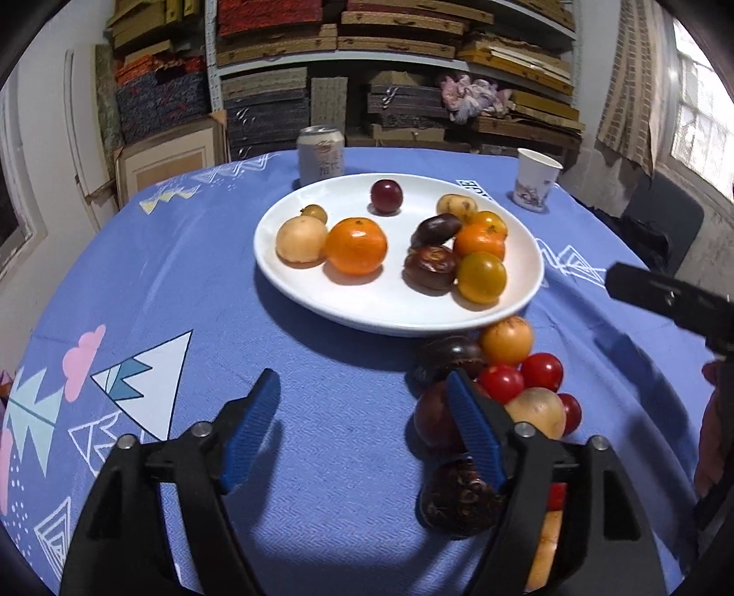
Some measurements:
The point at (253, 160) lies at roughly 47.4 cm from the camera.
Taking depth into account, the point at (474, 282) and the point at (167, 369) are 23.0 cm apart.
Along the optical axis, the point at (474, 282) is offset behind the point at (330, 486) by 6.7 cm.
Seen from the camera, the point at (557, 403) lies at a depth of 11.1 cm.
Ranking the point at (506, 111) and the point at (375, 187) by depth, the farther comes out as the point at (506, 111).
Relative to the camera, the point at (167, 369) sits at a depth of 16.6 cm.
